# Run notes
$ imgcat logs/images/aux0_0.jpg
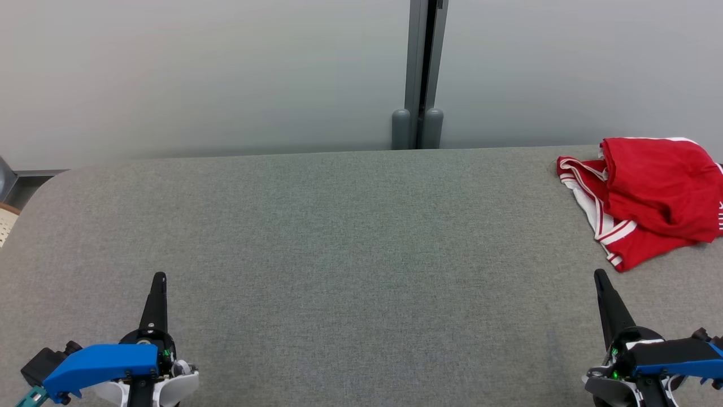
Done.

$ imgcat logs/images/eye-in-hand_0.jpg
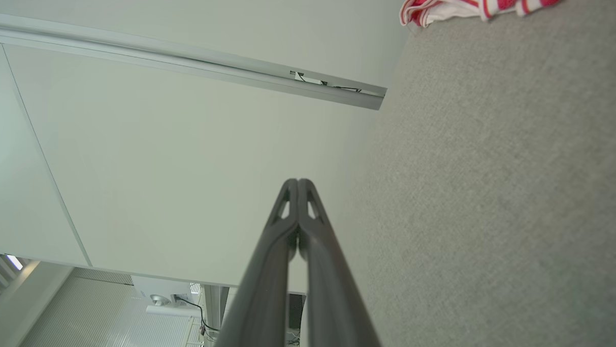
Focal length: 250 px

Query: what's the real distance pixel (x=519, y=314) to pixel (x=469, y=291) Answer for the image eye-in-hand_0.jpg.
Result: Close to 3.4 centimetres.
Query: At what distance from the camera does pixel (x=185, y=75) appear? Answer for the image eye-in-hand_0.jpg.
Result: I'd say 62.3 centimetres.
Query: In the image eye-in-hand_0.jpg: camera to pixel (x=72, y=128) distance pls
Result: Its depth is about 69.7 centimetres.
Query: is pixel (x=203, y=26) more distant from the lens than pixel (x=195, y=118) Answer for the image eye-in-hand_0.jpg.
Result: no
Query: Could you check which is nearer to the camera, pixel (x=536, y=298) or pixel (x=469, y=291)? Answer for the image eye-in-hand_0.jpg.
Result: Going with pixel (x=536, y=298).
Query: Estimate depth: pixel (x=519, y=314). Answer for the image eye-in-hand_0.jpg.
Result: 13.3 centimetres from the camera.
